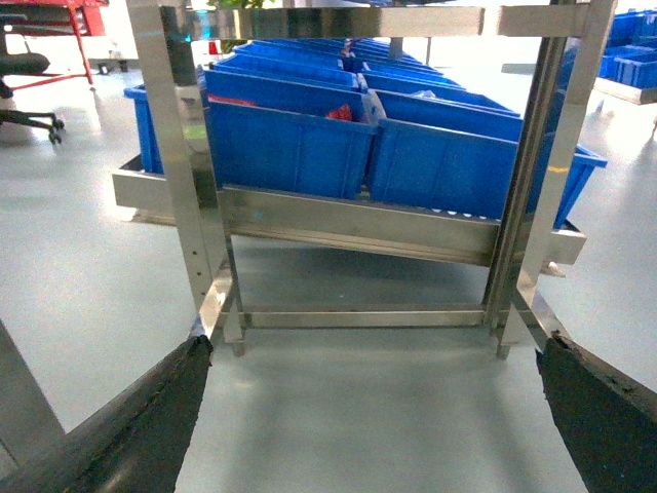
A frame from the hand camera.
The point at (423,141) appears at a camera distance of 81.6 cm.
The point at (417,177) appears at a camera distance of 86.1 cm.
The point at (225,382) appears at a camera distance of 83.8 cm.
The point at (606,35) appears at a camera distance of 58.6 cm.
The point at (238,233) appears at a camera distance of 88.0 cm.
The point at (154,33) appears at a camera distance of 60.8 cm.
